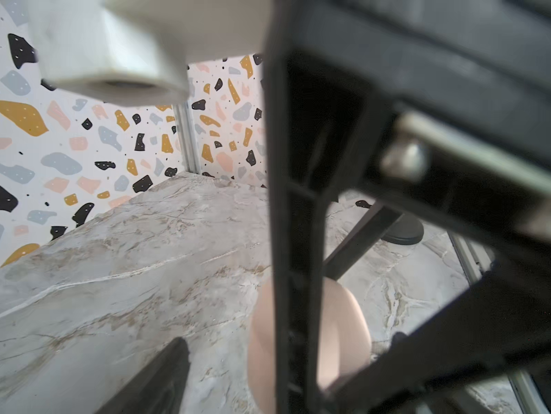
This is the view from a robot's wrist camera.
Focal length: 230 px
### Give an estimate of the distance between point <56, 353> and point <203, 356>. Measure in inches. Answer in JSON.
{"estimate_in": 6.5}

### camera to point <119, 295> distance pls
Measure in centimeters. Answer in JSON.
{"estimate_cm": 33.5}

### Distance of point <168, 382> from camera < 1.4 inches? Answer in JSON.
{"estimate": false}

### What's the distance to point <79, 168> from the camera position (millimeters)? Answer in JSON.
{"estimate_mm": 487}

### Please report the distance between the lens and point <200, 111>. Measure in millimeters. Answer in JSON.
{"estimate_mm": 692}

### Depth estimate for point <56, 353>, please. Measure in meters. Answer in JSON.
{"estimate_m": 0.266}

